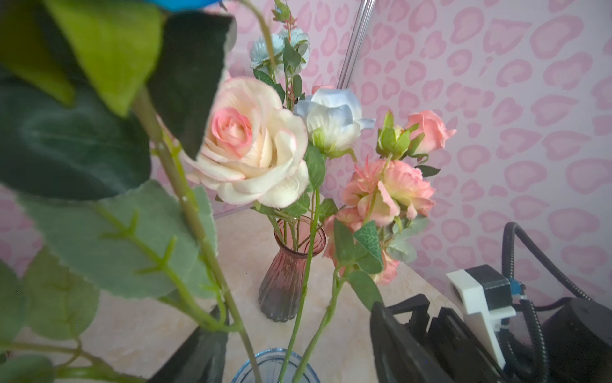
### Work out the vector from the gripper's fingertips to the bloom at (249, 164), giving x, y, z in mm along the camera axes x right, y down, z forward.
[-29, -65, 29]

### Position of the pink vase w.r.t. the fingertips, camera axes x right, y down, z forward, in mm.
[-35, 126, 328]

